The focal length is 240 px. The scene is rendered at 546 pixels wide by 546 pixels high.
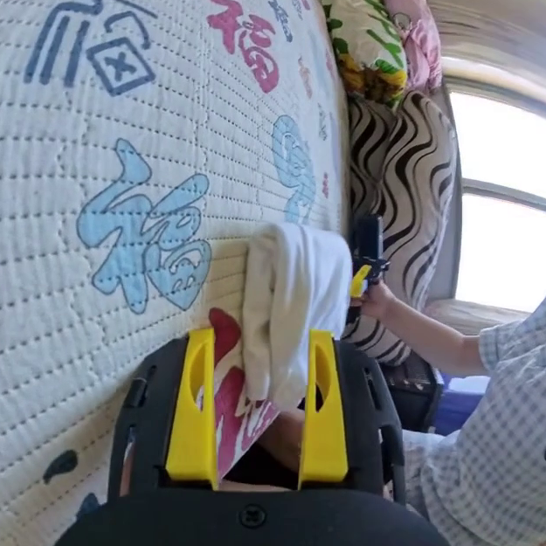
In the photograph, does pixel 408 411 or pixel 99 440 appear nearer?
pixel 99 440

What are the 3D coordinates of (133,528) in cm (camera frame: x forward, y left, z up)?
(2.8, 3.2, -5.5)

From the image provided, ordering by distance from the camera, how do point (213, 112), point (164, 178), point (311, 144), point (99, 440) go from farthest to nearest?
1. point (311, 144)
2. point (213, 112)
3. point (164, 178)
4. point (99, 440)

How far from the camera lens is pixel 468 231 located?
1.473 meters

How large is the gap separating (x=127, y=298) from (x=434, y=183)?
1.136 m

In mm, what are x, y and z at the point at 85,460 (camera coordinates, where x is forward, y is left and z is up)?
(78, 101, -94)

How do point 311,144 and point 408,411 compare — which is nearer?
point 311,144

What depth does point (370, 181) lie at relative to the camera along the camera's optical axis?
1.105 metres

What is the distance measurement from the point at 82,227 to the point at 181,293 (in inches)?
3.11

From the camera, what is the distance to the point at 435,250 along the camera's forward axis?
940 millimetres

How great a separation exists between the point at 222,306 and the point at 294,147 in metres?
0.255

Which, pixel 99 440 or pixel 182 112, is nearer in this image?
pixel 99 440

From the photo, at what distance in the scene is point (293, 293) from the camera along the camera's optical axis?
0.705 feet

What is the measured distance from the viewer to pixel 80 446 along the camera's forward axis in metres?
0.079

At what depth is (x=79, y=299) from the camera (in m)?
0.092

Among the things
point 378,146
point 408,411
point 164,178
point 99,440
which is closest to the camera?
point 99,440

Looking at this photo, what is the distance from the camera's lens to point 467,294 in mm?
1490

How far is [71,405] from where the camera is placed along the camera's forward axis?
3.16 inches

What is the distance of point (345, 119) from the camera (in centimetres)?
96.5

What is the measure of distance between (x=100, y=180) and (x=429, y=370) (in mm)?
1116

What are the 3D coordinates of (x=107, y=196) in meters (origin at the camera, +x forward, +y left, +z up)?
(0.105, 0.081, 0.042)

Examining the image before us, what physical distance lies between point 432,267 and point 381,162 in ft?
1.774

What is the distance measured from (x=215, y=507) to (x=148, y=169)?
15.5cm
